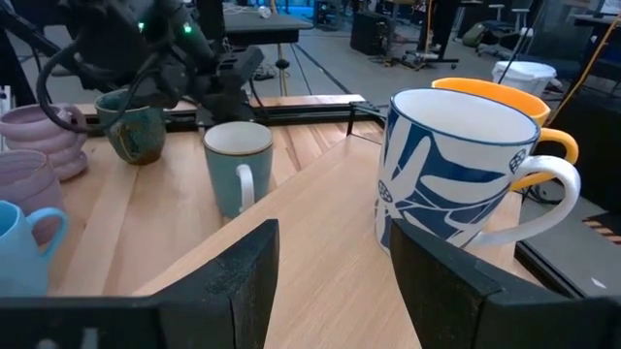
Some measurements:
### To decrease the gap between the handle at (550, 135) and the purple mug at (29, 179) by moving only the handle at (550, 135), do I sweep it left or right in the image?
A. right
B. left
B

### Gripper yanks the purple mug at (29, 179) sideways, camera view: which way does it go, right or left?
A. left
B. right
B

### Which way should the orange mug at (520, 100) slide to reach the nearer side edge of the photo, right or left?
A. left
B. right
B

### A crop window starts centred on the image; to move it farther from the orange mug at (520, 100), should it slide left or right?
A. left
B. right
A

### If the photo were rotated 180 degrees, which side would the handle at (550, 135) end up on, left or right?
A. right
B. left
B

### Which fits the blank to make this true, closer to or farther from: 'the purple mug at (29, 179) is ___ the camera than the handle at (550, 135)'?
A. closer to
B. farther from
B

